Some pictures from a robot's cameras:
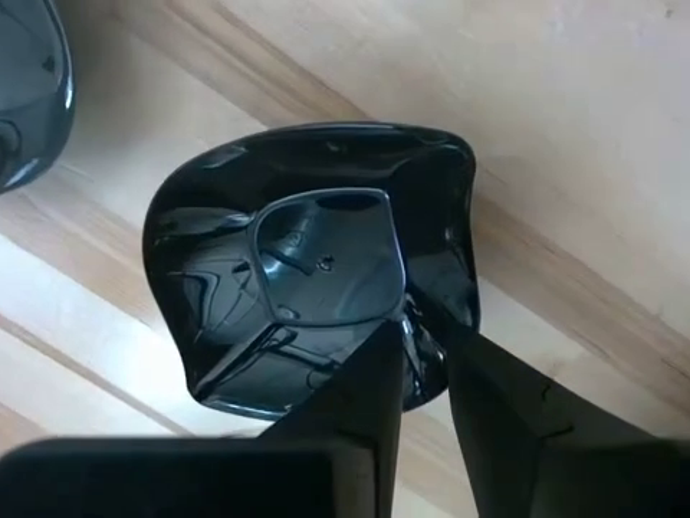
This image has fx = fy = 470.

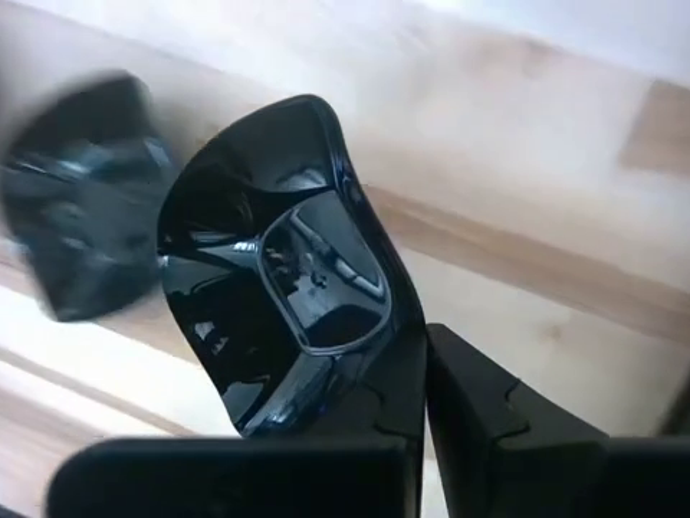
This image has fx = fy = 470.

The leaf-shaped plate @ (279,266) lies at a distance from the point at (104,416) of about 21.4 centimetres.
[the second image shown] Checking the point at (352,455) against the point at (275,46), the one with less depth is the point at (352,455).
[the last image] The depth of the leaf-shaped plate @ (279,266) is 12.2 centimetres.
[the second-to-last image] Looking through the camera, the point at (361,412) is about 6.5 centimetres away.
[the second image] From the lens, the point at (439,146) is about 17.3 centimetres away.
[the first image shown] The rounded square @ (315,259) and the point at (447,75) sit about 5.5 centimetres from each other.
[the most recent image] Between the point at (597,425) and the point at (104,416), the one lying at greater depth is the point at (104,416).
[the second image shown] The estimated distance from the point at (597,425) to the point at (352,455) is 18.7 centimetres.
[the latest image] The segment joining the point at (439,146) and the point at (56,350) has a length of 23.9 centimetres.
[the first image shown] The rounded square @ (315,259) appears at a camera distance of 11.4 centimetres.
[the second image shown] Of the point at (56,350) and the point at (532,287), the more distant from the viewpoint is the point at (56,350).
